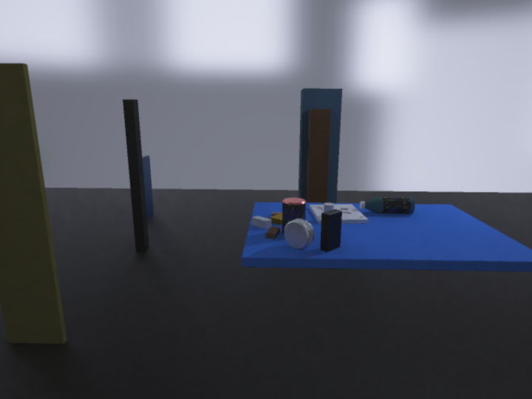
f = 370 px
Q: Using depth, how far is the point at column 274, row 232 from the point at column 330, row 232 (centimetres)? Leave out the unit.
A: 19
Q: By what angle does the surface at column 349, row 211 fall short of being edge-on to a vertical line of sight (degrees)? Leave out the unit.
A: 85
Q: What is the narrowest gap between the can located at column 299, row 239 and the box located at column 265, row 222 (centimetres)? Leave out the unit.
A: 15
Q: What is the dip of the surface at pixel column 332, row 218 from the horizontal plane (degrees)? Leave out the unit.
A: 89
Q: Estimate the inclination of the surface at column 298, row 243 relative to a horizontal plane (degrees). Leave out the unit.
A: 90
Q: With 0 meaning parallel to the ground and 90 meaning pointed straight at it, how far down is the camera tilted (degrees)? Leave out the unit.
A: 14
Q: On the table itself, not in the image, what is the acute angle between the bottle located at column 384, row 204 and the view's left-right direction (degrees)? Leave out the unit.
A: 2
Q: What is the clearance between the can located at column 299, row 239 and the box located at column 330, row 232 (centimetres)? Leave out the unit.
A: 2
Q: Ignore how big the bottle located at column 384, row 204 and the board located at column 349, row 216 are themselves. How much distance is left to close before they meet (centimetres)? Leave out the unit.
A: 1
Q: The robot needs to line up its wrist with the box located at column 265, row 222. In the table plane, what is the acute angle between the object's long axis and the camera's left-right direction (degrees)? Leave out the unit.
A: 41
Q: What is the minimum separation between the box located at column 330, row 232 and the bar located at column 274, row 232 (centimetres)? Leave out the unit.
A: 15
